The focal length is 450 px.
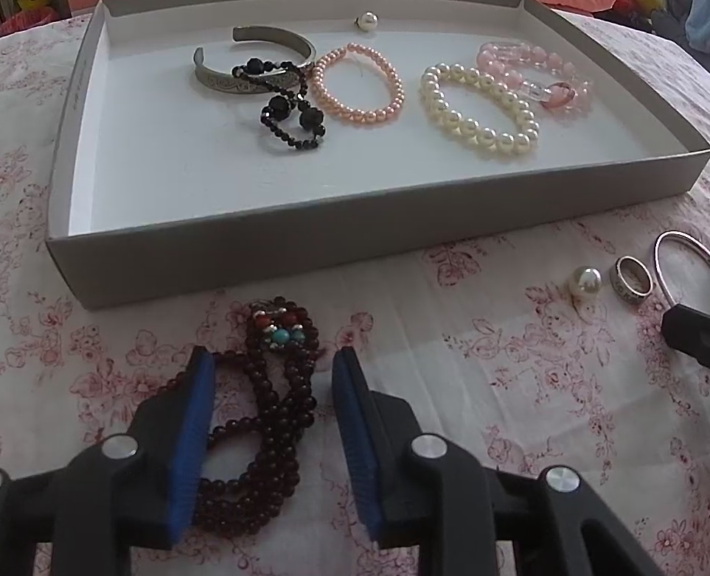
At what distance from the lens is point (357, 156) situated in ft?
0.607

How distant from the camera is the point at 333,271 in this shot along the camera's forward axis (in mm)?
150

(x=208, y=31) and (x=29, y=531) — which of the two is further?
(x=208, y=31)

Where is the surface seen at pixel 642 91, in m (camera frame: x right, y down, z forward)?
(0.196, -0.120, 0.234)

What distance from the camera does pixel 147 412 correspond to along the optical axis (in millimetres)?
84

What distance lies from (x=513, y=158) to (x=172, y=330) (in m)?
0.168

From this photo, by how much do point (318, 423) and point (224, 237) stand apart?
0.057m

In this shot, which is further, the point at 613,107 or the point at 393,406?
the point at 613,107

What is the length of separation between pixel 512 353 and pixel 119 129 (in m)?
0.186

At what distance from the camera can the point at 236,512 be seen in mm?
101

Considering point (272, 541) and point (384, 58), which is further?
point (384, 58)

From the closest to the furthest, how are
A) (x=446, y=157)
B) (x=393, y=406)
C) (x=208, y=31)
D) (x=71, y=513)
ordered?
(x=71, y=513) < (x=393, y=406) < (x=446, y=157) < (x=208, y=31)

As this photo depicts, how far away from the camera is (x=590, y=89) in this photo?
0.827 feet

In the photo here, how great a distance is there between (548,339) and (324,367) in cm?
7.8

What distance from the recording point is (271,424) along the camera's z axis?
0.116 meters

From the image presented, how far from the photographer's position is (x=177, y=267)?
122 millimetres

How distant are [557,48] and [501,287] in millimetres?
244

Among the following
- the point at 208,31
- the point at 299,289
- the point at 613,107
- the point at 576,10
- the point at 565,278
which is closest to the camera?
the point at 299,289

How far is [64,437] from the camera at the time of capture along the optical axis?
0.102 m

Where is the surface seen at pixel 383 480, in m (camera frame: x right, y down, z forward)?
(0.006, 0.034, 0.075)

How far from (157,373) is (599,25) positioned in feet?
1.821

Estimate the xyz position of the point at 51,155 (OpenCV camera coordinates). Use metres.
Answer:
(-0.135, -0.059, 0.164)

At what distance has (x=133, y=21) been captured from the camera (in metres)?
0.215
